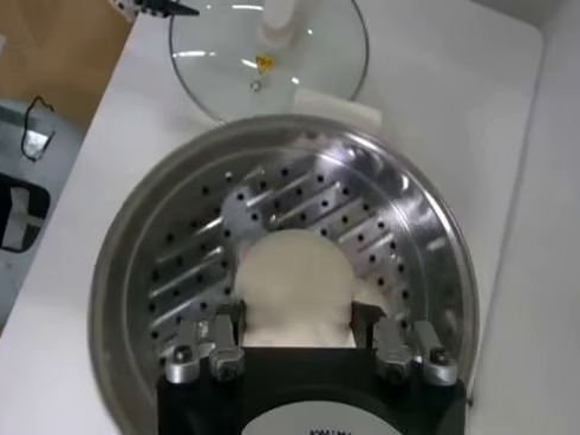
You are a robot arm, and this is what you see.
Is the surface at (488,332) nearer to the camera than the baozi at (293,287), or the other way round?
the baozi at (293,287)
Is the surface at (200,208) nearer to the camera than the surface at (504,31), or the other way round?
the surface at (200,208)
Range to the surface at (577,136)?
0.494 m
What distance separates the surface at (390,64) from the camera?
0.588 m
how far the baozi at (293,287) from the surface at (200,208)
0.166 m
For this image, determine the depth of the surface at (477,194).
0.567 m
